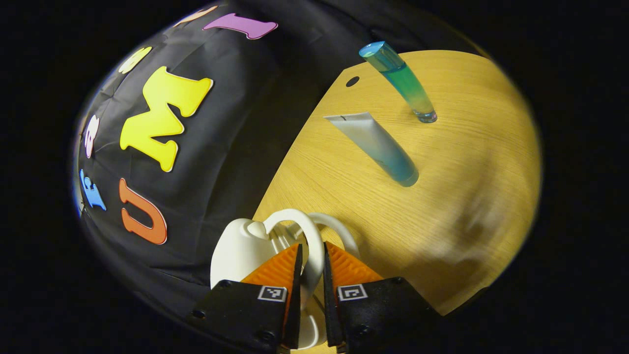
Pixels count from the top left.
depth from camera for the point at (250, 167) 49.8 cm or so.
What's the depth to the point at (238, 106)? Its depth is about 39.8 cm.
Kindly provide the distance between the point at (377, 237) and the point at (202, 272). Just about 84.0 cm.
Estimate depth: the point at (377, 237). 17.7 cm or so.
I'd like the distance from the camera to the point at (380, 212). Roughly 19.2 cm.
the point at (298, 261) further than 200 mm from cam nope
